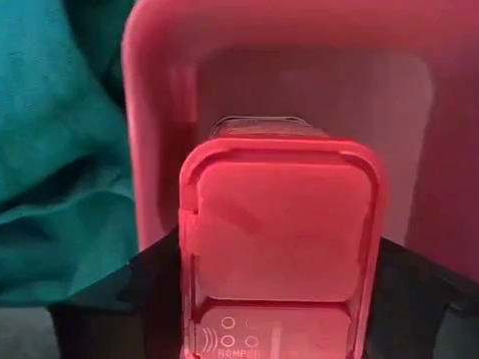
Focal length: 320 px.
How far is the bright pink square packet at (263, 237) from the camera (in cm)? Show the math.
True size: about 4.6 cm
Edges: (180, 237), (379, 237)
Apparent size = 379 - 180 = 199 px
Depth = focal length * true size / apparent size = 320 * 4.6 / 199 = 7.4 cm
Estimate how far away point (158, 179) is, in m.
0.097
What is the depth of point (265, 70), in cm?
14.0
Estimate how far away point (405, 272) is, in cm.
7.0
